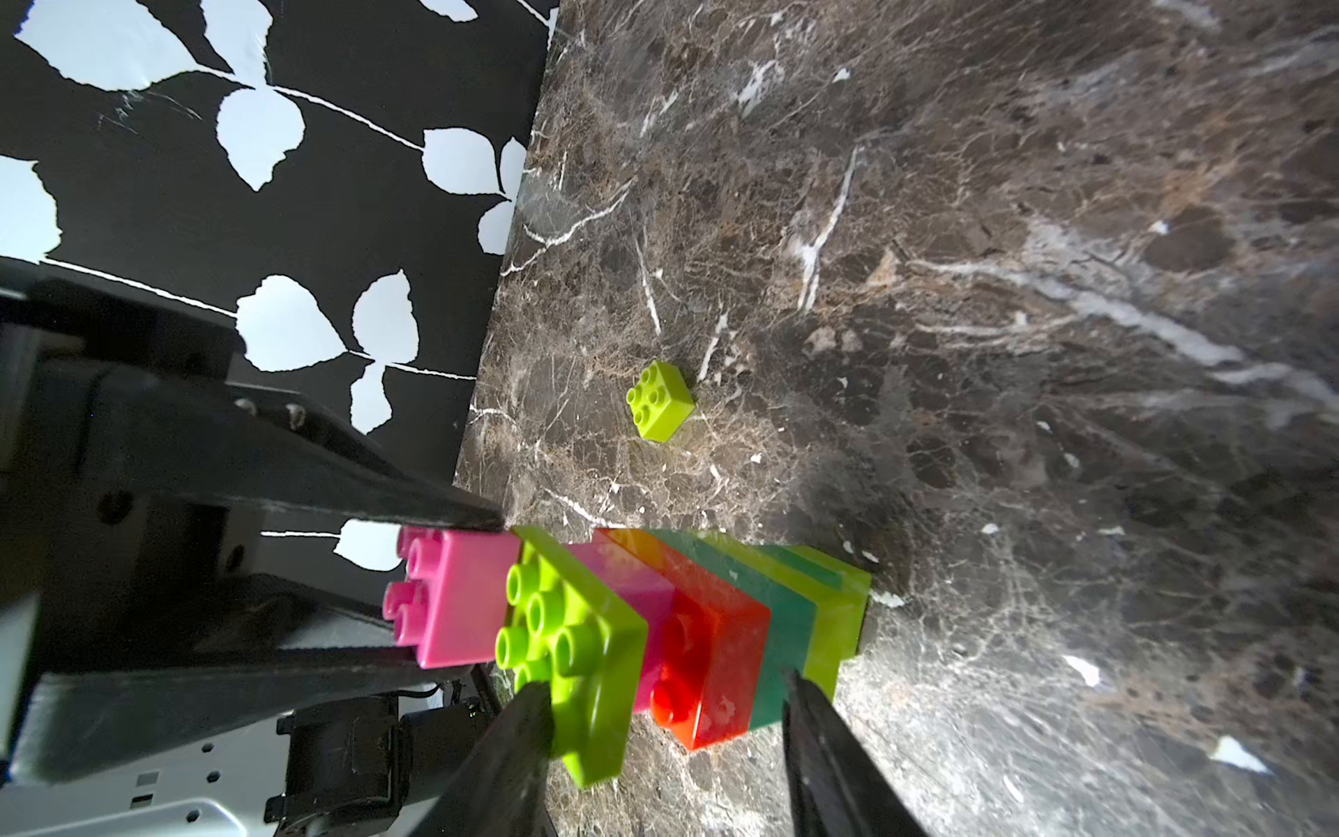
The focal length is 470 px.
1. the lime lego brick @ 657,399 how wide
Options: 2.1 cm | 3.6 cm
3.6 cm
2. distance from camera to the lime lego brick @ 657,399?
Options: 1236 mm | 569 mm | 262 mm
262 mm
